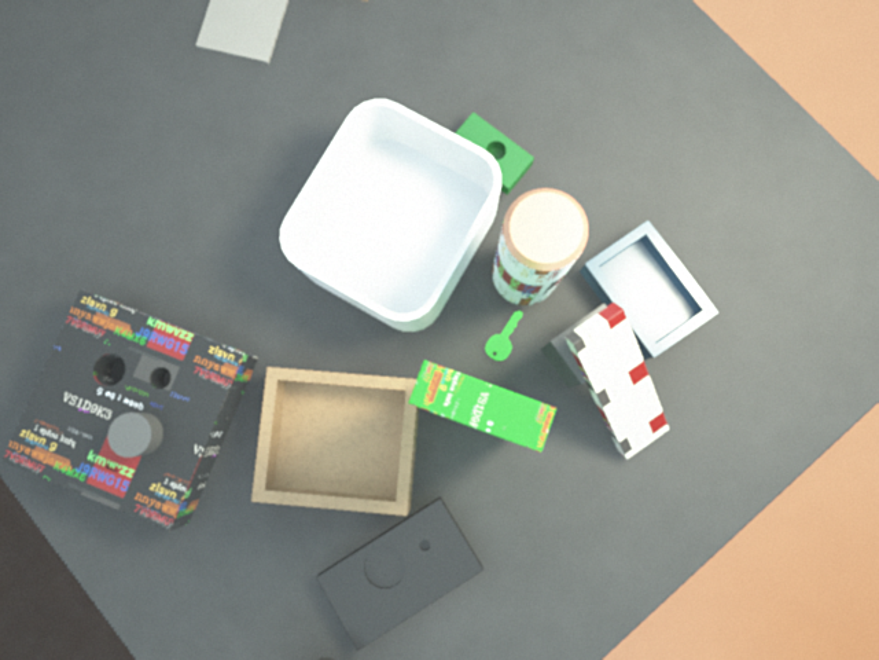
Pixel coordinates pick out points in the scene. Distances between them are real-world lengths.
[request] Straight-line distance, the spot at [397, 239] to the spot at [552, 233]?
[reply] 17 cm
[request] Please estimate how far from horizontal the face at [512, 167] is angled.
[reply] 1 deg
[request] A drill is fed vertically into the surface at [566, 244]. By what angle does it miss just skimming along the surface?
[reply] 90 deg
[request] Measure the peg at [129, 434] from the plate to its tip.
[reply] 2 cm
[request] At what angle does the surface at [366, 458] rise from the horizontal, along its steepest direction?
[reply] 0 deg
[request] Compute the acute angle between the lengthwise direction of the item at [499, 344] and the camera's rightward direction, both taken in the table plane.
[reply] 57 deg
